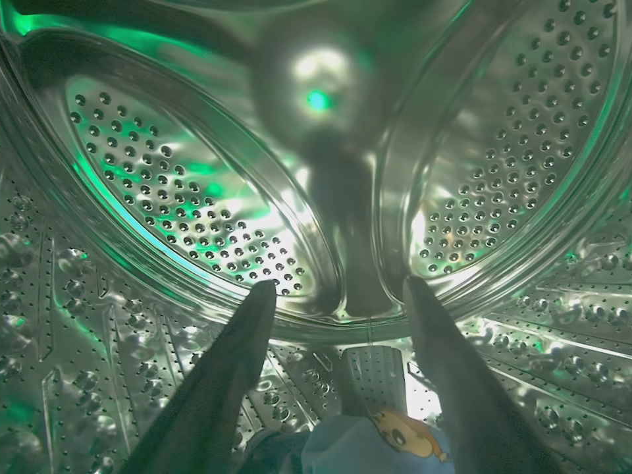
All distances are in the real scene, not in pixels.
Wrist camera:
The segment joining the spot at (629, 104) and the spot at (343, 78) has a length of 0.21 meters.
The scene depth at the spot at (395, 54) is 0.22 meters.
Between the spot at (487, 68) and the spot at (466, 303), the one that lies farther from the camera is the spot at (466, 303).
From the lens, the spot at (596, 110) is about 0.22 meters away.
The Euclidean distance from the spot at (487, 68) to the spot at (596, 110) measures 0.09 meters.
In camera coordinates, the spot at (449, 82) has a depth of 0.22 meters.
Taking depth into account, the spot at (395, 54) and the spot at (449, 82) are 0.04 meters apart.
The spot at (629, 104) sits 0.20 meters from the camera.
